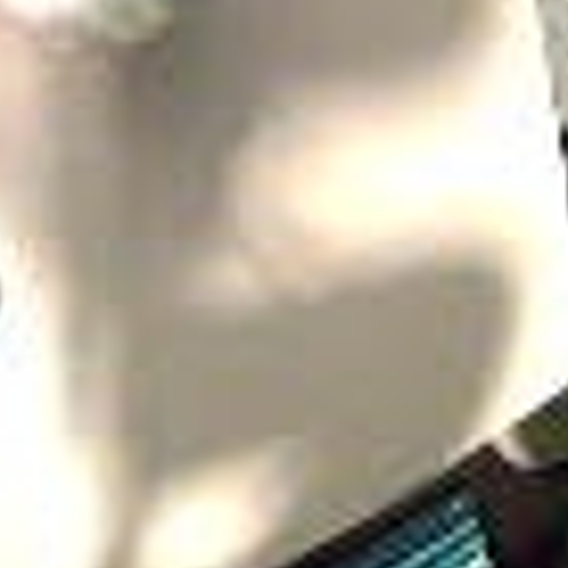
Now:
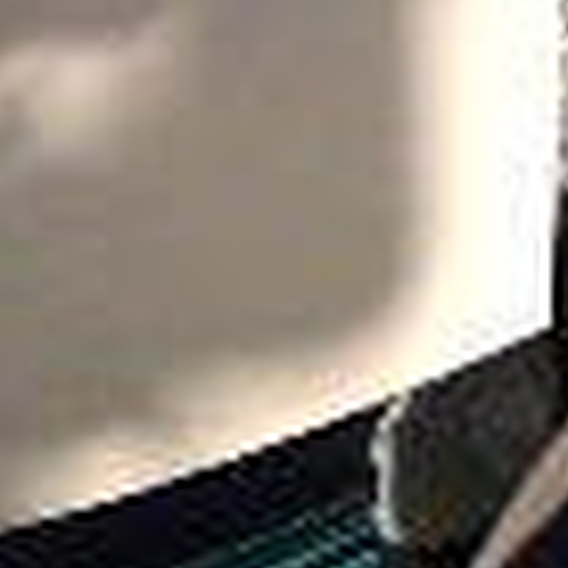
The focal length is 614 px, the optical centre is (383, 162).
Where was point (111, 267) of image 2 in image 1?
[259, 437]
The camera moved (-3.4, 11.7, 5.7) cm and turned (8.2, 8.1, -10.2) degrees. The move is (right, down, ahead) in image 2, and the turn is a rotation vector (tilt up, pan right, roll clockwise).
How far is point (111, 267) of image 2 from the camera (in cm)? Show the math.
In image 1: (259, 437)
Lens distortion: too large to triangulate
Depth ≈ 18.4 cm
